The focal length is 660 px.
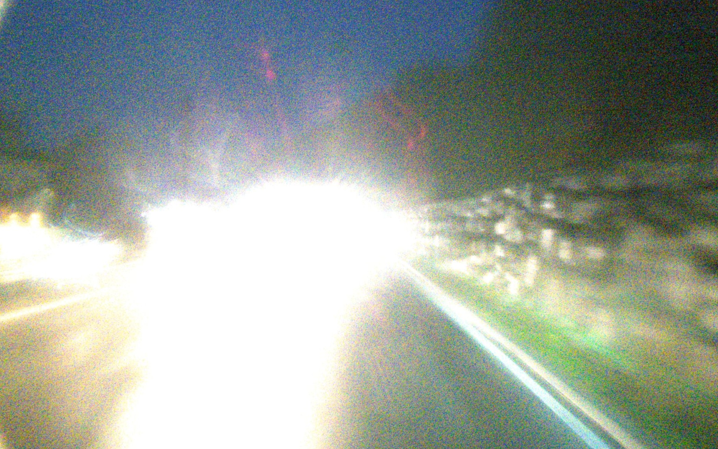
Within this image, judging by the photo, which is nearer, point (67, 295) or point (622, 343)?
point (622, 343)

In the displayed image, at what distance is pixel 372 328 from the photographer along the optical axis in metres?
9.76

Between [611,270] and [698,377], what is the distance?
2437 millimetres

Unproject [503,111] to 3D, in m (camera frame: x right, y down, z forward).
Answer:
(7.26, -5.37, 32.87)

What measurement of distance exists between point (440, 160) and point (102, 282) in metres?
37.0

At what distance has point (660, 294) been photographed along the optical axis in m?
6.78

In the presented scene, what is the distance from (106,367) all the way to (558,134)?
1925 cm

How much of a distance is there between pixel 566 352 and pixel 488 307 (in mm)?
4004

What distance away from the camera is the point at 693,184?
6216mm

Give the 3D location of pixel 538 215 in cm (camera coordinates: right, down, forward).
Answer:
(323, -16, 1179)

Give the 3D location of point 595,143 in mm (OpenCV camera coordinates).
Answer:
(7129, -2319, 19683)

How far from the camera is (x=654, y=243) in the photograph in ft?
22.3

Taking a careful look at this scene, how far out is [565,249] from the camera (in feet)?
31.9

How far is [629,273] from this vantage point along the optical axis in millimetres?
7373

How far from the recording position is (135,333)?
31.1 ft

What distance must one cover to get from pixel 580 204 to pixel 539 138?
17900 millimetres

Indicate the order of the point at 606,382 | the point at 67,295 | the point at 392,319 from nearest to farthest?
the point at 606,382 < the point at 392,319 < the point at 67,295

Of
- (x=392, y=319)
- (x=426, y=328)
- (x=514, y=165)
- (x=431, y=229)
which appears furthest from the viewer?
(x=514, y=165)

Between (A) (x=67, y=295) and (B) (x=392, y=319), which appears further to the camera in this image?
(A) (x=67, y=295)

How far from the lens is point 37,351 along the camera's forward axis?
8.21 metres

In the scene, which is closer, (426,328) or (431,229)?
(426,328)

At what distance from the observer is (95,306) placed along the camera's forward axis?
1268 centimetres

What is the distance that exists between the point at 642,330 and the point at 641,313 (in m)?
0.20
